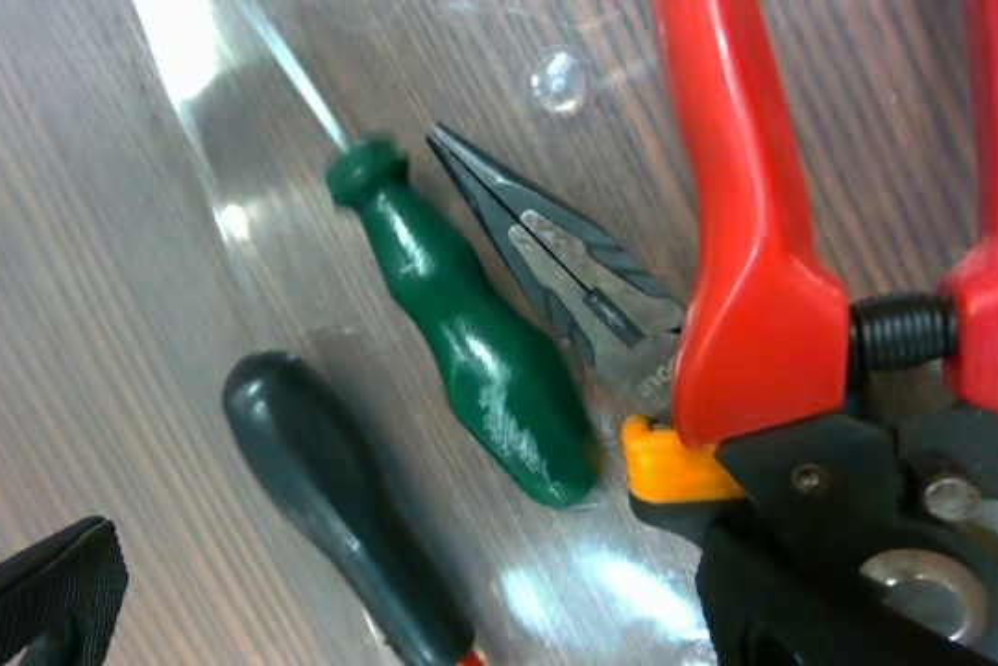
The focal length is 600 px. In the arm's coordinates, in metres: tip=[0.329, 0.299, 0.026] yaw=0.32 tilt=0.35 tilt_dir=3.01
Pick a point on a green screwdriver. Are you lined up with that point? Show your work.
Green screwdriver: pixel (516, 400)
Spot straight below the gripper: (468, 447)
Error right in the image ≈ 0.013 m
Error up in the image ≈ 0.021 m
Image right, in the arm's axes = (cos(yaw), sin(yaw)) = (cos(0.32), sin(0.32)) = (0.949, 0.315)
Image up, in the arm's axes = (-sin(yaw), cos(yaw)) = (-0.315, 0.949)
Move = error right × image right + error up × image up = 0.013 × (0.949, 0.315) + 0.021 × (-0.315, 0.949) = (0.006, 0.024) m
New position = tip + move = (0.329, 0.299) + (0.006, 0.024) = (0.335, 0.323) m
Length of the move = √(0.006² + 0.024²) = 0.025 m
Lined up (within 0.02 m)? 0.025 ≥ 0.02, so no
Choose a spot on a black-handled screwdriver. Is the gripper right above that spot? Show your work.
Black-handled screwdriver: pixel (298, 433)
Spot straight below the gripper: (468, 447)
Error right in the image ≈ -0.029 m
Error up in the image ≈ 0.008 m
Image right, in the arm's axes = (cos(yaw), sin(yaw)) = (cos(0.32), sin(0.32)) = (0.949, 0.315)
Image up, in the arm's axes = (-sin(yaw), cos(yaw)) = (-0.315, 0.949)
Move = error right × image right + error up × image up = -0.029 × (0.949, 0.315) + 0.008 × (-0.315, 0.949) = (-0.030, -0.002) m
New position = tip + move = (0.329, 0.299) + (-0.030, -0.002) = (0.299, 0.297) m
Length of the move = √((-0.030)² + (-0.002)²) = 0.030 m
Lined up (within 0.02 m)? 0.030 ≥ 0.02, so no
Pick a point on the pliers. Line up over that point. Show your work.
Pliers: pixel (823, 502)
Spot straight below the gripper: (468, 447)
Error right in the image ≈ 0.056 m
Error up in the image ≈ 0.016 m (as if seen from straight overhead; perspective puts the point's pixel below the landing spot)
Image right, in the arm's axes = (cos(yaw), sin(yaw)) = (cos(0.32), sin(0.32)) = (0.949, 0.315)
Image up, in the arm's axes = (-sin(yaw), cos(yaw)) = (-0.315, 0.949)
Move = error right × image right + error up × image up = 0.056 × (0.949, 0.315) + 0.016 × (-0.315, 0.949) = (0.048, 0.033) m
New position = tip + move = (0.329, 0.299) + (0.048, 0.033) = (0.377, 0.332) m
Length of the move = √(0.048² + 0.033²) = 0.058 m
Lined up already (within 0.02 m)? 0.058 ≥ 0.02, so no
